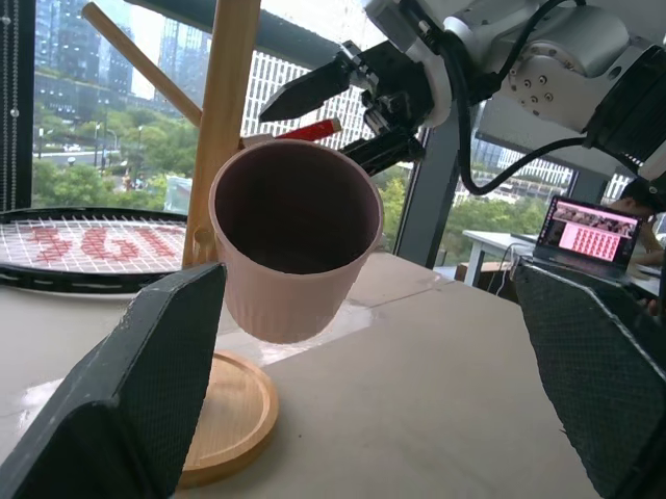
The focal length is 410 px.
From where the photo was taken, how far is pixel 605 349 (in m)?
0.067

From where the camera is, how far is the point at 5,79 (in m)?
0.544

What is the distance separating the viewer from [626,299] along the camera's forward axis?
0.070 meters

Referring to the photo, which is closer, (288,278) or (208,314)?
(208,314)

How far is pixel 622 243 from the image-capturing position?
1049 mm

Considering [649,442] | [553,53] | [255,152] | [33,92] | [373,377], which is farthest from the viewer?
[33,92]

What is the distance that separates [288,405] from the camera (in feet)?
0.984

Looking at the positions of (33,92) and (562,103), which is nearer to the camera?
(562,103)

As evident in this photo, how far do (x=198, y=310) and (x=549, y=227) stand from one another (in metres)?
1.160

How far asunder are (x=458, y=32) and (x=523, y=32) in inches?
1.52

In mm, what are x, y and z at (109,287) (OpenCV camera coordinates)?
(-211, 34, 381)

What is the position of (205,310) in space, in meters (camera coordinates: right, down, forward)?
(-0.027, 0.012, 0.085)

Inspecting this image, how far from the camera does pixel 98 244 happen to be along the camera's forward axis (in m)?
0.467

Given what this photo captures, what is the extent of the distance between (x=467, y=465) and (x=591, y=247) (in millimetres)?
994

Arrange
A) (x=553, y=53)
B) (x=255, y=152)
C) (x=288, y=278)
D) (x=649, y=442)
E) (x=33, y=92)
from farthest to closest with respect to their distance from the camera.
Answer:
1. (x=33, y=92)
2. (x=553, y=53)
3. (x=255, y=152)
4. (x=288, y=278)
5. (x=649, y=442)

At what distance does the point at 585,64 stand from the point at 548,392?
0.756ft

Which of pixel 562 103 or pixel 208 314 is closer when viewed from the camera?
pixel 208 314

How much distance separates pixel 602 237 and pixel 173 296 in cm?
121.9

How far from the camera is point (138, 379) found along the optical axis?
0.060 m

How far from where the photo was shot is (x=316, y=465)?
251 mm

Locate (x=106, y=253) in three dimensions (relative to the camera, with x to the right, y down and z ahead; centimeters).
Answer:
(-25.3, 0.2, 45.1)

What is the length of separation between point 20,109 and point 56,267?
0.304 metres

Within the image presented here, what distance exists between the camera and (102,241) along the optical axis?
479 millimetres
